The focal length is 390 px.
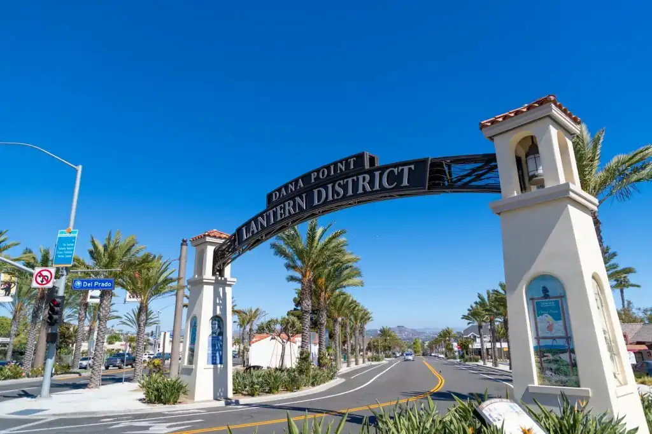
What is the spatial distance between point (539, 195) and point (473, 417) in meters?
4.01

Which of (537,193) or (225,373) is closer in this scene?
(537,193)

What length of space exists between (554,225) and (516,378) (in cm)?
283

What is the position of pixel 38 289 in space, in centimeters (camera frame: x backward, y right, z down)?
(-3077, -2254, 572)

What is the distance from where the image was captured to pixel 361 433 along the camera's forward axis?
5.32 metres

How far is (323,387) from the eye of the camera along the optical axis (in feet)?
75.4

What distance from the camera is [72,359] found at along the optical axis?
139ft

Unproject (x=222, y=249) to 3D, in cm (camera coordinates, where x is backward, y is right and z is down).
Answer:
(-1734, -457, 145)

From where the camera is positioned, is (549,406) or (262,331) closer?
(549,406)

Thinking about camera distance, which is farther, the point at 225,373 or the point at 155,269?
the point at 155,269

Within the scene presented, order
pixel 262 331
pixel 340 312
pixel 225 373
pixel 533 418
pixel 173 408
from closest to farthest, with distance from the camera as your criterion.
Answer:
pixel 533 418 → pixel 173 408 → pixel 225 373 → pixel 262 331 → pixel 340 312

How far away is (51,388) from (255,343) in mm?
24340

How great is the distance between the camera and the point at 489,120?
8.12 metres

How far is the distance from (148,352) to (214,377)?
62.2 m

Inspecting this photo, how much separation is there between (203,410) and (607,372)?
41.7 feet

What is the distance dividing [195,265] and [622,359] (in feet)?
51.6

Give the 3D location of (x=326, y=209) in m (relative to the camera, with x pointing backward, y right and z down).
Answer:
(-12.72, 0.01, -0.26)

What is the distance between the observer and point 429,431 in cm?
564

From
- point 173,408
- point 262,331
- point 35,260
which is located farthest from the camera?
point 262,331

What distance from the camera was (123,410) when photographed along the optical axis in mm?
13883

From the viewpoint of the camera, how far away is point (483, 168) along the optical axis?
30.5ft

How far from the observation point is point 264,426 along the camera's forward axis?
1152 cm

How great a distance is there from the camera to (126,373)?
37.1 meters
